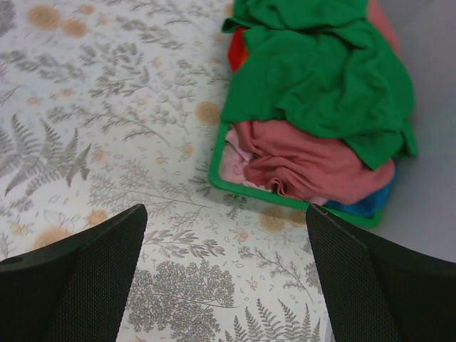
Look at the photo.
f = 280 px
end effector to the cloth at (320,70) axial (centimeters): 21.3
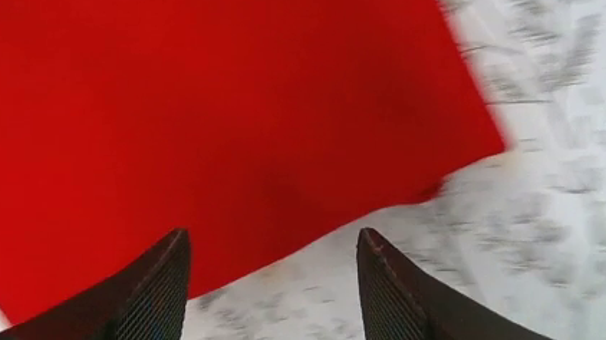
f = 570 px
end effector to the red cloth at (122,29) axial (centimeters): 9.3
